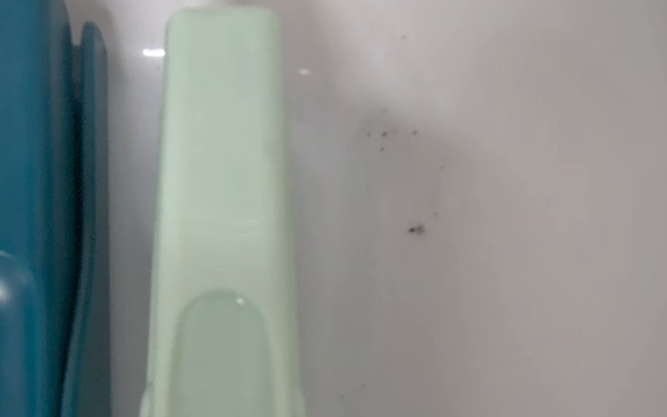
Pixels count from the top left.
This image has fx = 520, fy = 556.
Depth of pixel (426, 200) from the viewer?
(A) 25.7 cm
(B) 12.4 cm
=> B
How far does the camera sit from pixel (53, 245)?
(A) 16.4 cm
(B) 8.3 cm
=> B
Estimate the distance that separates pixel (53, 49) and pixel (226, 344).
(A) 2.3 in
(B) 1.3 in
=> A
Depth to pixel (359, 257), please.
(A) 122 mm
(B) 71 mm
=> A
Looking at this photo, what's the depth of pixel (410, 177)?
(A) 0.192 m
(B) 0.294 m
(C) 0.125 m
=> C
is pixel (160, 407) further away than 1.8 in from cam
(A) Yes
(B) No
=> A
